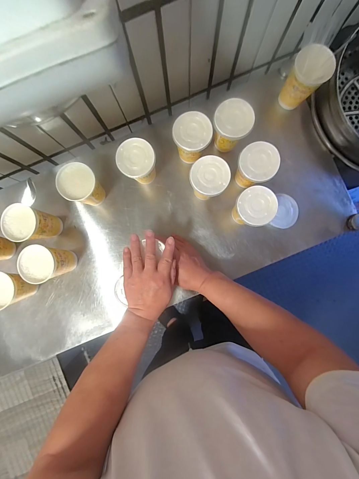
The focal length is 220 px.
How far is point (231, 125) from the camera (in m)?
0.45
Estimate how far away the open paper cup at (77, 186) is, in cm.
49.6
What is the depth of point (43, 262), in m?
0.46
